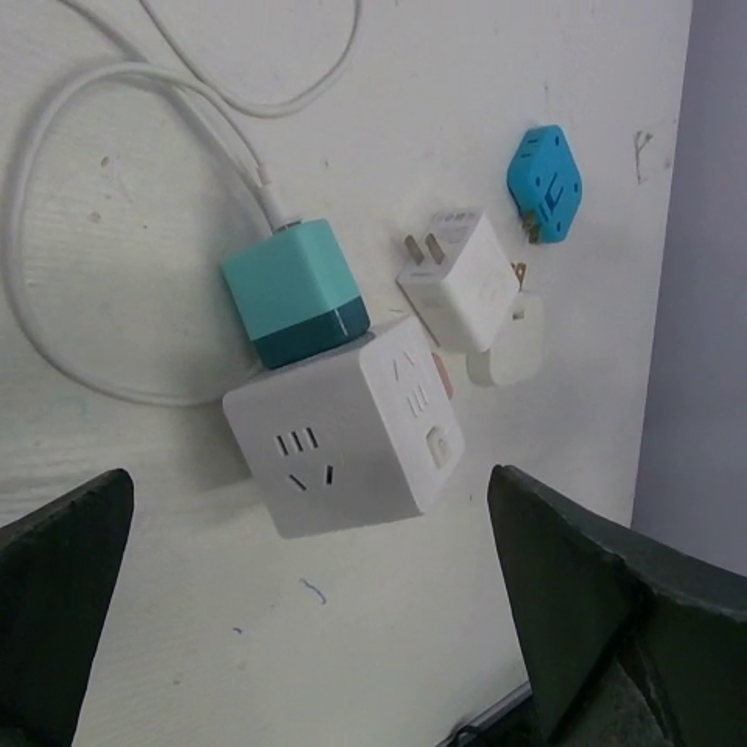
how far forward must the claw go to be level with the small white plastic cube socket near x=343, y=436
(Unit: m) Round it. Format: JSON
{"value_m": 0.04}
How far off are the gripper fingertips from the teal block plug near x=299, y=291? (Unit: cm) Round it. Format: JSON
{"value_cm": 8}
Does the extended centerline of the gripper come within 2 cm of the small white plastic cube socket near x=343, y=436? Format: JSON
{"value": false}
